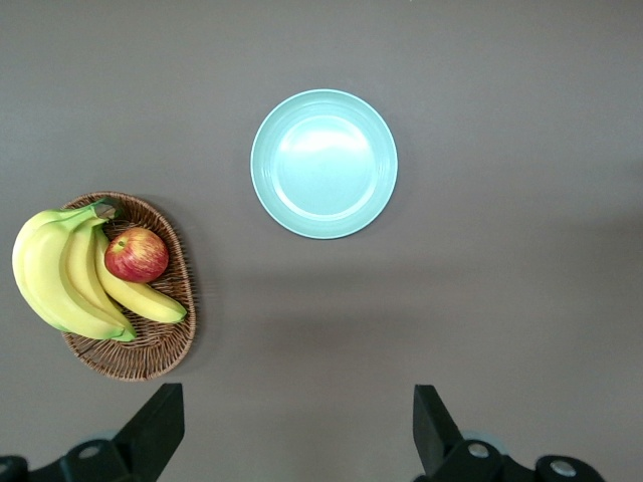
Suppose a robot must pull the red apple, not push it, so it lines up with the image centre. Which side of the red apple should the gripper hold, right or left?
right
Which side of centre, left or right, is the only one the red apple is present in?
left
